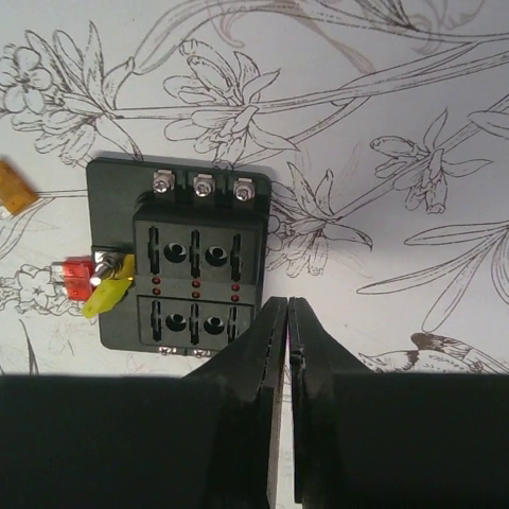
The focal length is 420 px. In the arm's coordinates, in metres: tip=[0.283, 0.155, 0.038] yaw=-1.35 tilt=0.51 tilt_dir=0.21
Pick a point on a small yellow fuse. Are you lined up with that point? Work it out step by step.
Small yellow fuse: pixel (3, 185)
Spot straight below the gripper: (279, 271)
Offset right in the image ≈ -0.107 m
Offset up in the image ≈ 0.038 m
Image right, in the arm's axes = (cos(yaw), sin(yaw)) = (cos(-1.35), sin(-1.35)) = (0.219, -0.976)
Image up, in the arm's axes = (-sin(yaw), cos(yaw)) = (0.976, 0.219)
Move = offset right * image right + offset up * image up = -0.107 * (0.219, -0.976) + 0.038 * (0.976, 0.219) = (0.014, 0.113) m
Goal = tip + move = (0.283, 0.155) + (0.014, 0.113) = (0.297, 0.268) m
Length of the move = sqrt(0.014^2 + 0.113^2) = 0.114 m
Lined up (within 0.02 m)? 0.114 >= 0.02, so no
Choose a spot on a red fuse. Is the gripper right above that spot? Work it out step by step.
Red fuse: pixel (71, 275)
Spot straight below the gripper: (279, 271)
Offset right in the image ≈ -0.088 m
Offset up in the image ≈ 0.000 m
Image right, in the arm's axes = (cos(yaw), sin(yaw)) = (cos(-1.35), sin(-1.35)) = (0.219, -0.976)
Image up, in the arm's axes = (-sin(yaw), cos(yaw)) = (0.976, 0.219)
Move = offset right * image right + offset up * image up = -0.088 * (0.219, -0.976) + 0.000 * (0.976, 0.219) = (-0.019, 0.086) m
Goal = tip + move = (0.283, 0.155) + (-0.019, 0.086) = (0.264, 0.241) m
Length of the move = sqrt((-0.019)^2 + 0.086^2) = 0.088 m
Lined up (within 0.02 m)? 0.088 >= 0.02, so no
